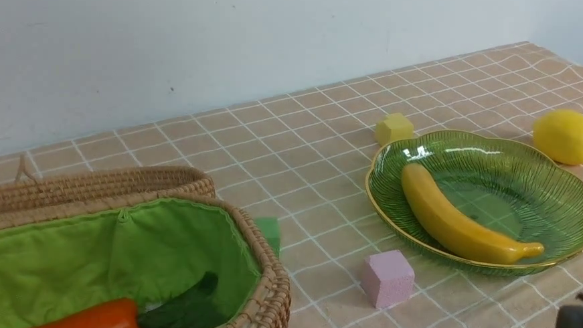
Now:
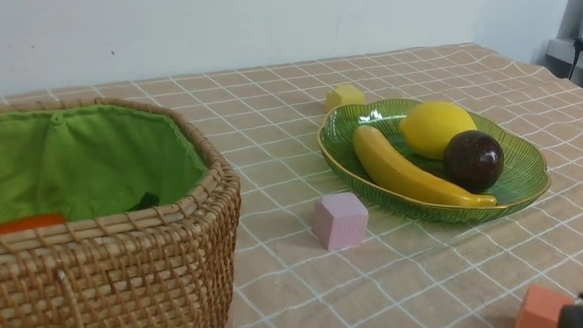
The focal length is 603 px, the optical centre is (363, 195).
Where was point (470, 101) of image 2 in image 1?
[523, 118]
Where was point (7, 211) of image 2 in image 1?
[82, 295]
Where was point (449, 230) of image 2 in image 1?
[495, 281]
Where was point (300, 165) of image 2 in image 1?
[349, 208]
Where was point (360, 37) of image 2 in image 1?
[410, 49]
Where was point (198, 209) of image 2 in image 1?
[251, 324]
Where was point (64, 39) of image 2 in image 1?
[127, 82]
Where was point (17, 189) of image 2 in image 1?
[90, 275]
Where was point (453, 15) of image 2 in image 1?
[507, 17]
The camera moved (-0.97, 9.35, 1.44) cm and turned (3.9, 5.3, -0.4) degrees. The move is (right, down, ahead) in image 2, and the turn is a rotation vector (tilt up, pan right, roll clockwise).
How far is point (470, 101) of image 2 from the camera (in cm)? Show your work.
Match in image 1: (523, 118)
Lens distortion: small
With the camera's turn undone = (523, 118) rotated by (-3.9, -5.3, 0.4) degrees = (464, 161)
Shift in y = 161 − 101 = 60 px
Pixels from centre = 161 − 195 = -34 px
Depth = (focal length × move down − pixels from centre × move ahead) ÷ shift = (603 × 9.35 − (-34) × 1.44) ÷ 60 = (5638.05 − (-48.96)) ÷ 60 = 5687.01 ÷ 60 = 94.8 cm
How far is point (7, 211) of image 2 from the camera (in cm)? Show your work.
Match in image 1: (82, 295)
Lens distortion: small
With the camera's turn undone = (82, 295) rotated by (-3.9, -5.3, 0.4) degrees = (5, 342)
Shift in y = 342 − 211 = 131 px
Pixels from centre = 342 − 195 = 147 px
Depth = (focal length × move down − pixels from centre × move ahead) ÷ shift = (603 × 9.35 − 147 × 1.44) ÷ 131 = (5638.05 − 211.68) ÷ 131 = 5426.37 ÷ 131 = 41.4 cm
